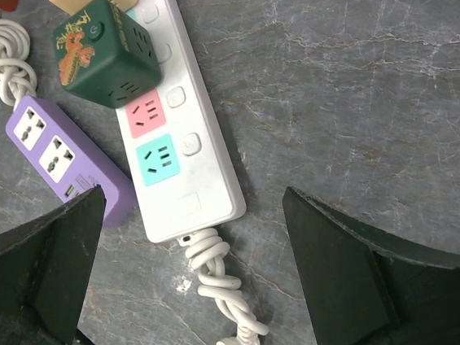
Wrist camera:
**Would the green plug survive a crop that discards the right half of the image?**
yes

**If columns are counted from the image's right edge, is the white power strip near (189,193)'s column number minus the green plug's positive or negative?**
negative

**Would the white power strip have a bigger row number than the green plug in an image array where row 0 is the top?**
yes

